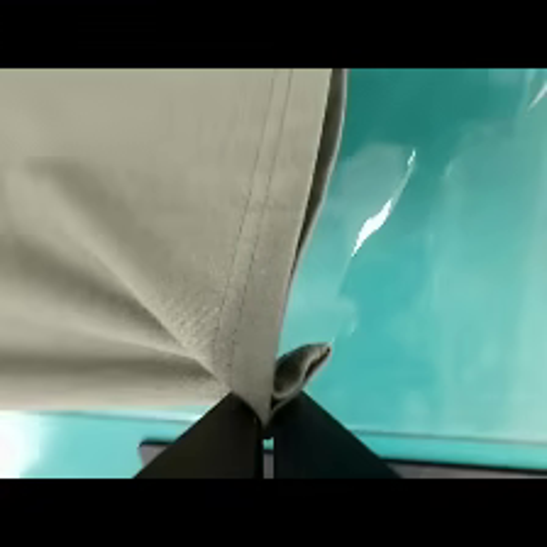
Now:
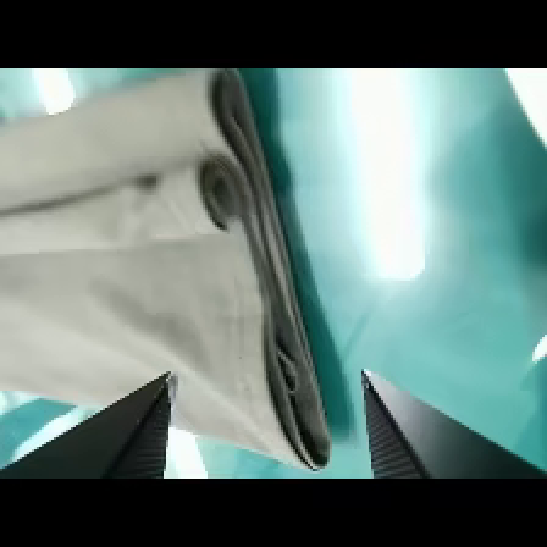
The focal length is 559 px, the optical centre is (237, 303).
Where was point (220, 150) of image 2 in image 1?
out of view
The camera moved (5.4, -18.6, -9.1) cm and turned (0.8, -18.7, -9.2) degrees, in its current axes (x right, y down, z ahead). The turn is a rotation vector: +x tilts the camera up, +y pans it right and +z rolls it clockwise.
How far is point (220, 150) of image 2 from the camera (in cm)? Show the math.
Match in image 1: out of view, so can't triangulate
Depth by eye ~ 19.5 cm
